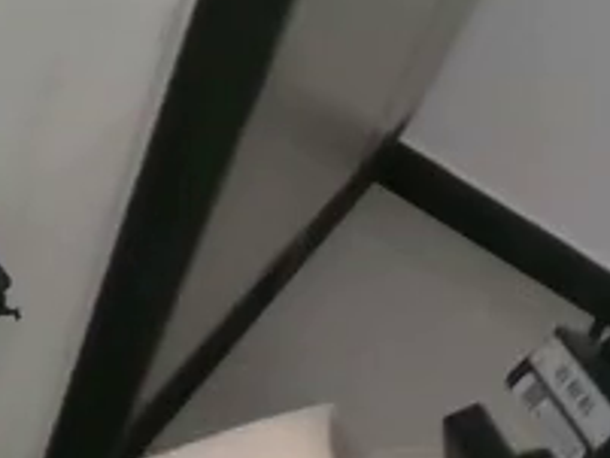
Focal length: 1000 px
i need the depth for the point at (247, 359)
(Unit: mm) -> 1003 mm
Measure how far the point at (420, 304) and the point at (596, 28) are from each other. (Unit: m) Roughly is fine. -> 0.37 m
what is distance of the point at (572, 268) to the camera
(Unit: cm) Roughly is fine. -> 124 cm
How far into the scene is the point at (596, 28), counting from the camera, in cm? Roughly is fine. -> 111 cm
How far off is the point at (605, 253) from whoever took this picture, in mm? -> 1219 mm
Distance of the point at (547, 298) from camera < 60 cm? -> no
